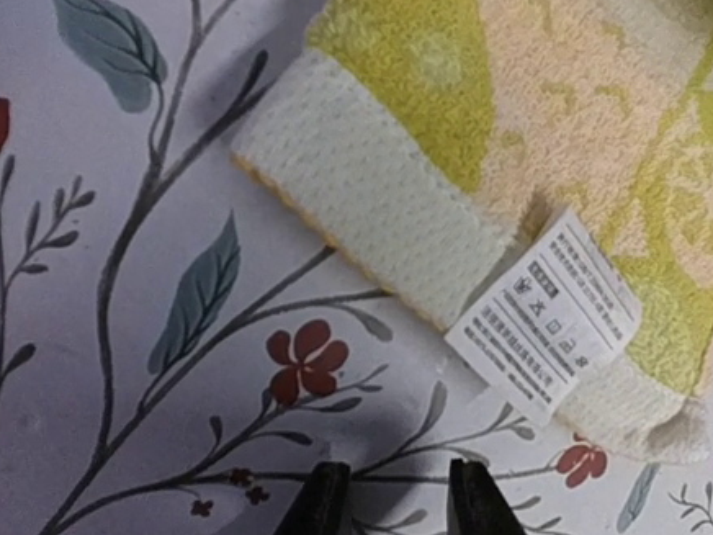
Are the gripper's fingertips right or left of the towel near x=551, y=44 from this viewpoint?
left
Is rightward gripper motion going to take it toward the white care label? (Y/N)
Y
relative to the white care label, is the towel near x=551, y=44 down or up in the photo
up
